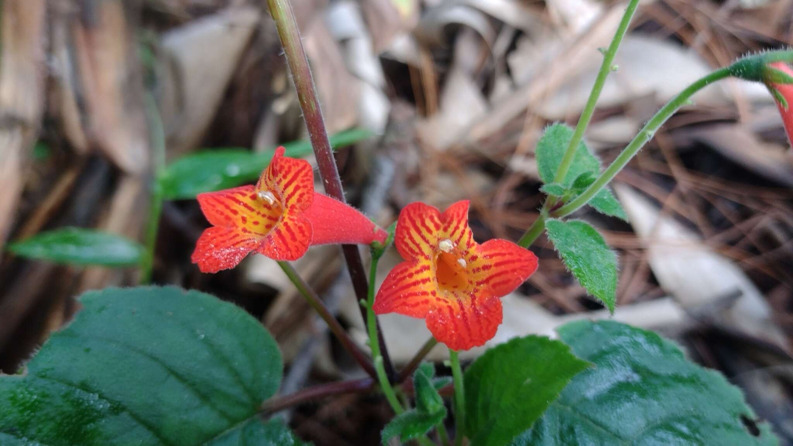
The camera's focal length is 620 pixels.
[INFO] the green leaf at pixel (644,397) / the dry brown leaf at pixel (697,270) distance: 9.6 cm.
